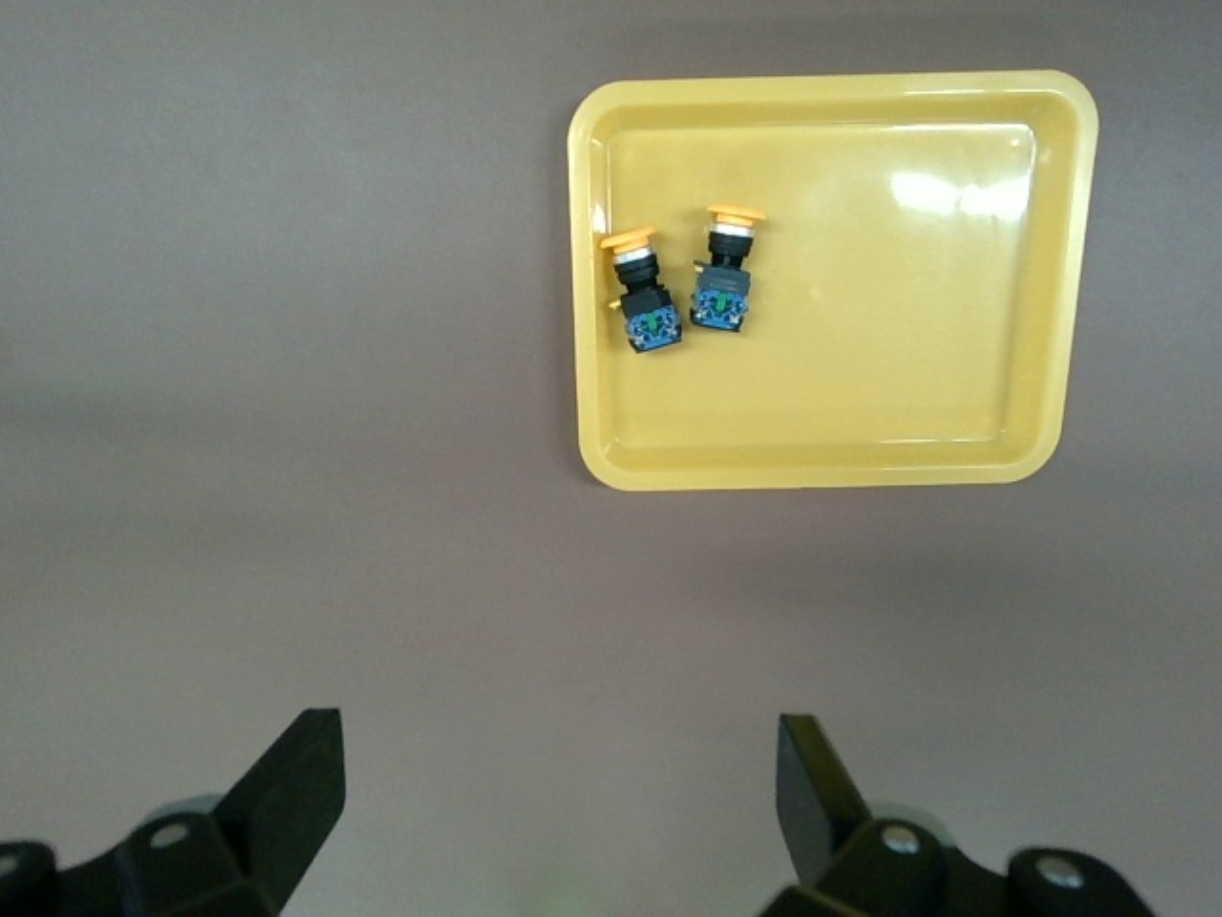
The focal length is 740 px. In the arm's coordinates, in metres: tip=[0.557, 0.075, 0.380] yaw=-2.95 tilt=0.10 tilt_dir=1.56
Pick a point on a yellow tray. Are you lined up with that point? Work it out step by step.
Yellow tray: pixel (898, 354)
Where the gripper would land: (605, 436)
Error right in the picture ≈ 0.208 m
Error up in the picture ≈ 0.052 m
Picture right, in the arm's axes = (cos(yaw), sin(yaw)) = (cos(-2.95), sin(-2.95)) = (-0.982, -0.190)
Picture up, in the arm's axes = (-sin(yaw), cos(yaw)) = (0.190, -0.982)
Move = error right × picture right + error up × picture up = 0.208 × (-0.982, -0.190) + 0.052 × (0.190, -0.982) = (-0.194, -0.091) m
New position = tip + move = (0.557, 0.075) + (-0.194, -0.091) = (0.363, -0.016) m
Length of the move = √((-0.194)² + (-0.091)²) = 0.214 m
Lined up (within 0.02 m)? 0.214 ≥ 0.02, so no
